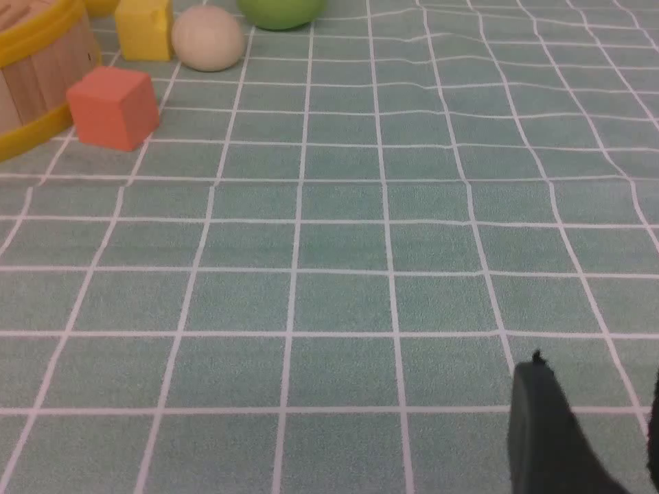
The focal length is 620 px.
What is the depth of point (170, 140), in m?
0.39
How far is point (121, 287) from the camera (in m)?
0.29
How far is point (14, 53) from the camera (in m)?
0.35
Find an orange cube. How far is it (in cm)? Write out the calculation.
Pixel: (112, 101)
Edge pixels: (104, 67), (123, 149)
Size in the image = sqrt((123 - 104)^2 + (149 - 67)^2) = 84 px
True size: about 5.3 cm
Distance = focal length * true size / size in the image = 620 * 5.3 / 84 = 39.1 cm
